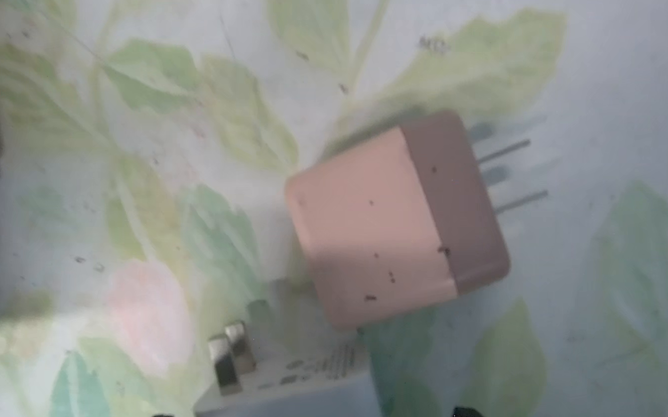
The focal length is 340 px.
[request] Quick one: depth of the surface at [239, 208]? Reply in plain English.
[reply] The surface at [239, 208] is at a depth of 4 in.
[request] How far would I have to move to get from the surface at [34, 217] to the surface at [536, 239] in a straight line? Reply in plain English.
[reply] Taking depth into account, the surface at [34, 217] and the surface at [536, 239] are 7 in apart.
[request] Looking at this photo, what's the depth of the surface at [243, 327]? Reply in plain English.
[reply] In camera coordinates, the surface at [243, 327] has a depth of 4 in.
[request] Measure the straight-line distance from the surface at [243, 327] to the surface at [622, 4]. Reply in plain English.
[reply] The segment joining the surface at [243, 327] and the surface at [622, 4] has a length of 6 in.
